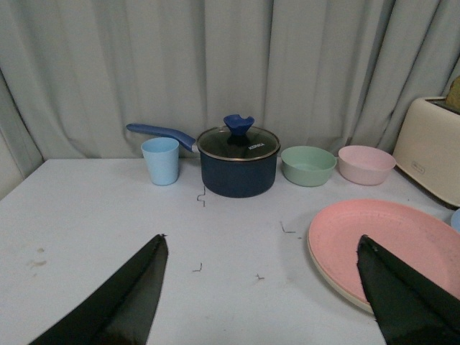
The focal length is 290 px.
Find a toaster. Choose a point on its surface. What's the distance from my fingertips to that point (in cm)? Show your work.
Where the fingertips would meet: at (254, 237), depth ≈ 10.2 cm
Toaster: at (427, 149), depth ≈ 58.1 cm
Ahead = object depth − fingertip depth = 58.1 − 10.2 = 47.9 cm
Right of the fingertips ≈ 39.5 cm
Down from the fingertips ≈ -7.8 cm
Straight-line distance = √(ahead² + right² + down²) = √(47.9² + 39.5² + (-7.8)²) = 62.6 cm
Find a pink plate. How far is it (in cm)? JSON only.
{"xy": [415, 236], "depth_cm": 46.2}
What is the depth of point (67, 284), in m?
0.397
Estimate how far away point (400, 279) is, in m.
0.077
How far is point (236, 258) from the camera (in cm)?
43.7
